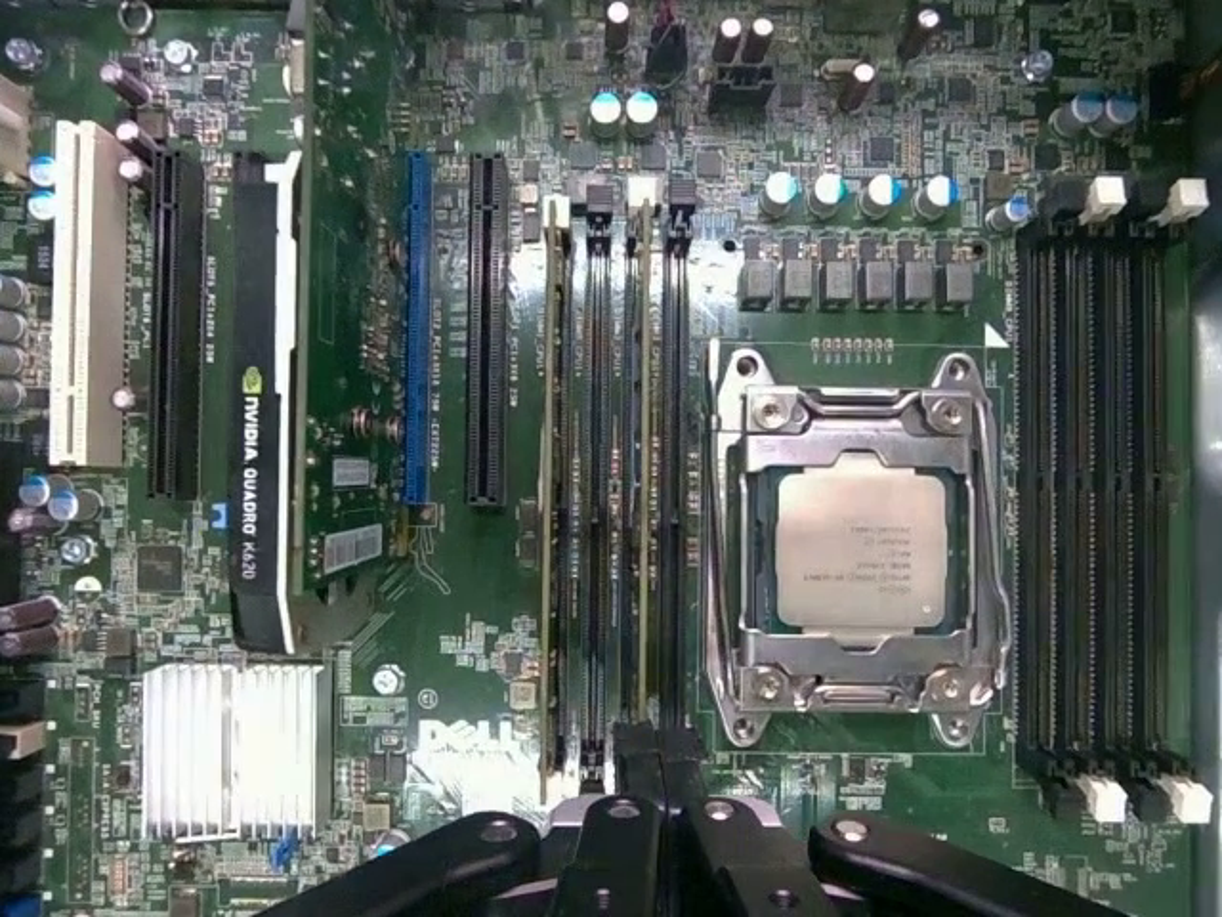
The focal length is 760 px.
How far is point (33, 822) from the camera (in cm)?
19.4
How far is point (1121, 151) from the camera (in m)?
0.20
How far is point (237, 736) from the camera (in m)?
0.19
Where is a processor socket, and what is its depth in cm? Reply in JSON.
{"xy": [854, 545], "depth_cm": 19.1}
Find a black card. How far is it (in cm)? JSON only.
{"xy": [264, 383], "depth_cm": 12.9}
